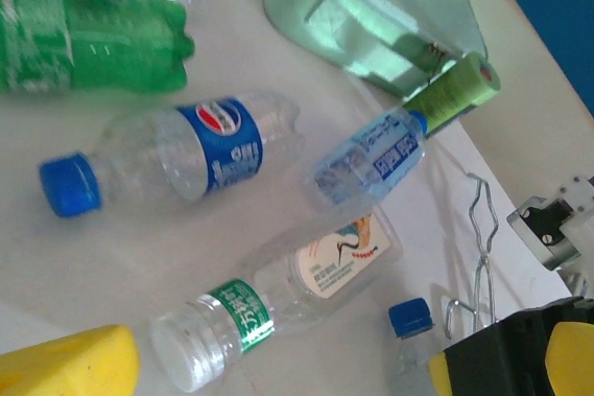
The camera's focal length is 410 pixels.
the blue-labelled bottle at [163, 157] camera range: 21.6 cm
left or right the blue-labelled bottle at [163, 157]: Left
